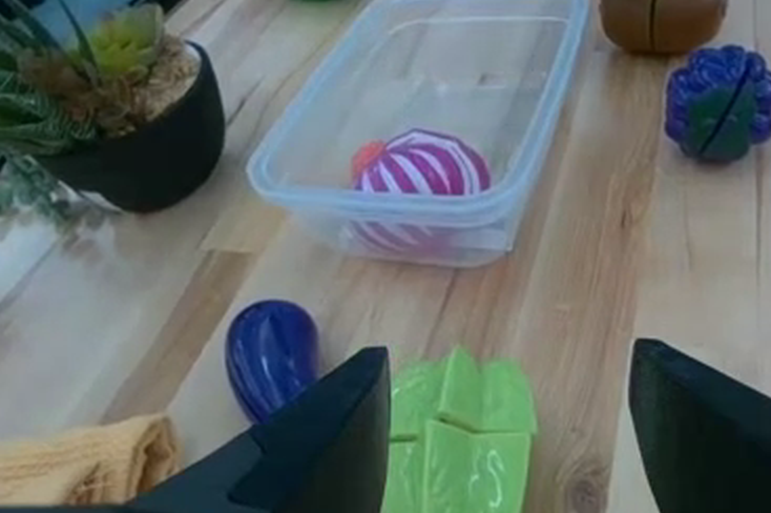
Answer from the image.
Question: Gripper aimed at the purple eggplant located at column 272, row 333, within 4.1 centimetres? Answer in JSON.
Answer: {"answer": false}

